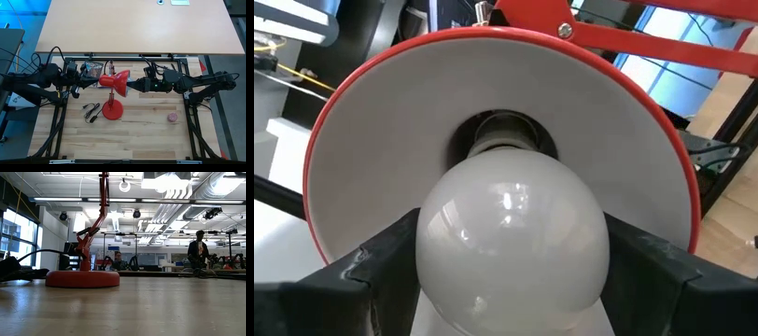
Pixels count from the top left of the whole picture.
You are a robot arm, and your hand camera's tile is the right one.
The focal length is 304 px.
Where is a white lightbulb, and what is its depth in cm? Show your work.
Pixel: (511, 233)
Endpoints: (436, 183), (584, 310)
Span in the image = √((584 − 436)² + (310 − 183)²) = 195 px
Actual span ≈ 5.2 cm
Distance = focal length × actual span / span in the image = 304 × 5.2 / 195 = 8.1 cm
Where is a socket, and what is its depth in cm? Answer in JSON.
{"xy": [502, 140], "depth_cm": 11.0}
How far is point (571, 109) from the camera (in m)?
0.106
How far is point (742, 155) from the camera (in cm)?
48.4
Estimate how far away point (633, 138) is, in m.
0.103
